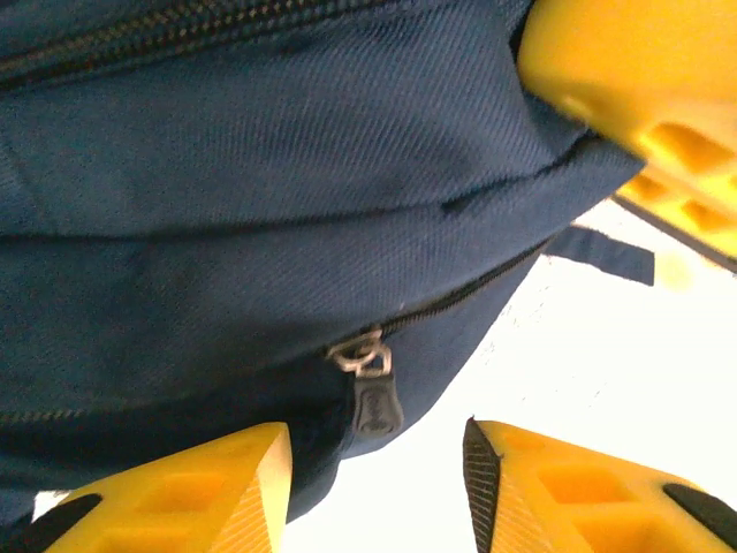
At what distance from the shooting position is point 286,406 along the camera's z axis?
3.47 inches

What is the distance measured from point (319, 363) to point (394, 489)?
0.551 ft

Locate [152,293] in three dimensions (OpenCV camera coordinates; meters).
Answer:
(-0.033, 0.002, 0.066)

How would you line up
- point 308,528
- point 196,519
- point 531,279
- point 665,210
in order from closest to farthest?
point 196,519 < point 665,210 < point 308,528 < point 531,279

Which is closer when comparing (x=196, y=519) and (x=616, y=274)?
(x=196, y=519)

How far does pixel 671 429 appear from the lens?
28.0 centimetres

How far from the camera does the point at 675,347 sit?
29.2 cm

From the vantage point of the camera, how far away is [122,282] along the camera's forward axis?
0.066m

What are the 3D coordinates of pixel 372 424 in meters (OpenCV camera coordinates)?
(0.000, 0.027, 0.081)

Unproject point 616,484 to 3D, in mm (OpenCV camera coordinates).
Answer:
(36, 30, 65)

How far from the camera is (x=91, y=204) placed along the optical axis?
60 millimetres

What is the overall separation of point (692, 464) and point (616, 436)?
2.43 inches

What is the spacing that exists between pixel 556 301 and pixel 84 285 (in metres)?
0.257

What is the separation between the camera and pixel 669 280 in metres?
0.301

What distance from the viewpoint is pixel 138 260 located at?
65 mm

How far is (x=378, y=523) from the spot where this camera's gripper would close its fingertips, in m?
0.151

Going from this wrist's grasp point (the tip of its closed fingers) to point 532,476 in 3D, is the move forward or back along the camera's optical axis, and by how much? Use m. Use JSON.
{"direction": "back", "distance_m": 0.027}

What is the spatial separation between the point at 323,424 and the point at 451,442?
16.6 centimetres

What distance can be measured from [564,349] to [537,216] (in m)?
0.217

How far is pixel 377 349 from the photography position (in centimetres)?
8.1

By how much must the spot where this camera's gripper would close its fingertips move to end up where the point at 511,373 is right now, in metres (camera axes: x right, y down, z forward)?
(0.077, 0.020, 0.159)

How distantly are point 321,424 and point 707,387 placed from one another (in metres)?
0.313

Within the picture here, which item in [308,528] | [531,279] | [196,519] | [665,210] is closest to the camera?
[196,519]

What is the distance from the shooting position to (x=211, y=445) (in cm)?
7.8

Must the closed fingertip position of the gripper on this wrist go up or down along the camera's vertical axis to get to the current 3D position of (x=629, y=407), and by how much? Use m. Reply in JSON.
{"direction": "down", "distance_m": 0.045}

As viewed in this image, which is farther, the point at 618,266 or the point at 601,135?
the point at 618,266
